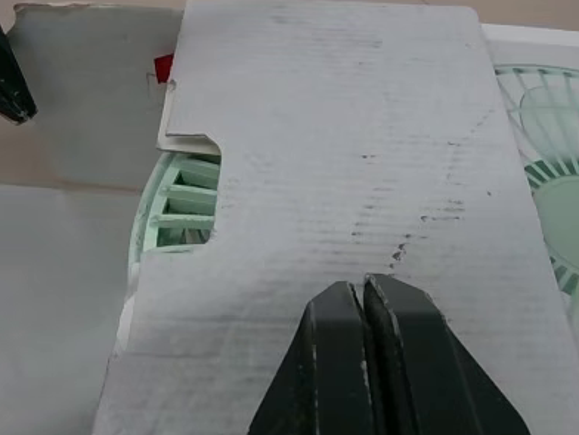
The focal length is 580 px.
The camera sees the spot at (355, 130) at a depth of 12.6 cm.
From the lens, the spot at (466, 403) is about 6.3 cm away.
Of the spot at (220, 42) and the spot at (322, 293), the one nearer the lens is the spot at (322, 293).
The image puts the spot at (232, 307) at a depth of 9.8 cm.
